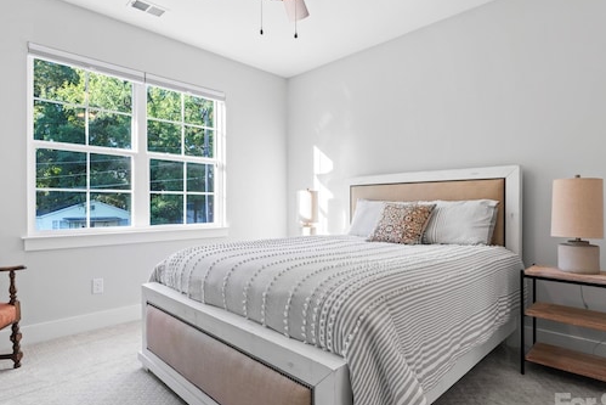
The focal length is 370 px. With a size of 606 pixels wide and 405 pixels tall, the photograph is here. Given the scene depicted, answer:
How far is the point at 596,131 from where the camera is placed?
2603mm

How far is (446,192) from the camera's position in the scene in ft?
10.6

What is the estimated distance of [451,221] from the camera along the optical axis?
114 inches

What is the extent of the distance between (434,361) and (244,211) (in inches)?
123

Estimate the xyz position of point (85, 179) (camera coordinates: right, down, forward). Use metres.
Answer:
(-1.91, -0.20, 3.17)

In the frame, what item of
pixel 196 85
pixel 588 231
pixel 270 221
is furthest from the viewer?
pixel 270 221

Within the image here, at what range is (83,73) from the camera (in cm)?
317

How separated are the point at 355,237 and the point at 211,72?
94.3 inches

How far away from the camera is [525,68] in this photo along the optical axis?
2.93 meters

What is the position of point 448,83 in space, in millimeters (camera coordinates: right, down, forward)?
(1301, -1065, 3355)

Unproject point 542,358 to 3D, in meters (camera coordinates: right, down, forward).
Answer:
(1.49, 0.97, 2.34)

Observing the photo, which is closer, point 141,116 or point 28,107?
point 28,107

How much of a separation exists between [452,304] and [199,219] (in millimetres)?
2939

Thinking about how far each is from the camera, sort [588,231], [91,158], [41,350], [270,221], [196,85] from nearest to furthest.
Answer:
[588,231] < [41,350] < [91,158] < [196,85] < [270,221]

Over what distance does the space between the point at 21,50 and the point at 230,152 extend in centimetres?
206

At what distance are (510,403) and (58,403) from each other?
243 cm

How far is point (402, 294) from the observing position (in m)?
1.53

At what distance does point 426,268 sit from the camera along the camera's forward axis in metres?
1.81

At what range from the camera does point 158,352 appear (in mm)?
2161

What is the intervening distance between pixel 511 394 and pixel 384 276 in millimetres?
1250

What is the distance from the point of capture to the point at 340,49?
3.97 m

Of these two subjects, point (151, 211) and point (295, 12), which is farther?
point (151, 211)
